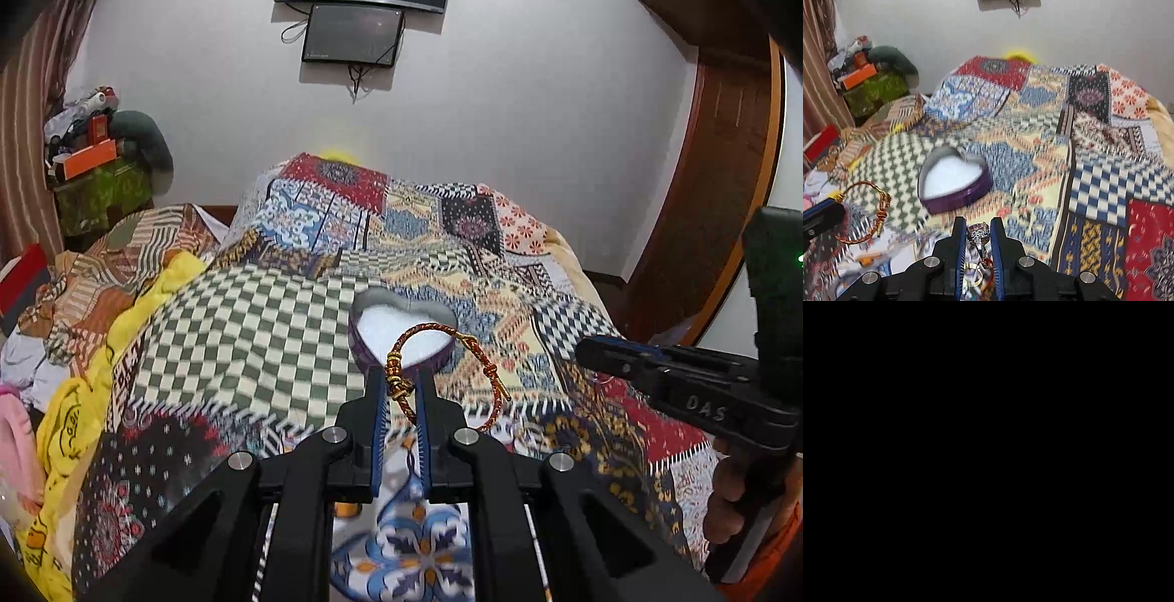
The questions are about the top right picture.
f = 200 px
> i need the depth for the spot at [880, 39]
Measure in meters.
1.45m
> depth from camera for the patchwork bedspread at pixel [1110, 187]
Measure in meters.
0.22m
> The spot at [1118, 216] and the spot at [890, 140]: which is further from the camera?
the spot at [890, 140]
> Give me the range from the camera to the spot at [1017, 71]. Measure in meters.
0.66m
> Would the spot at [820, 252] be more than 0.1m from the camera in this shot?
yep
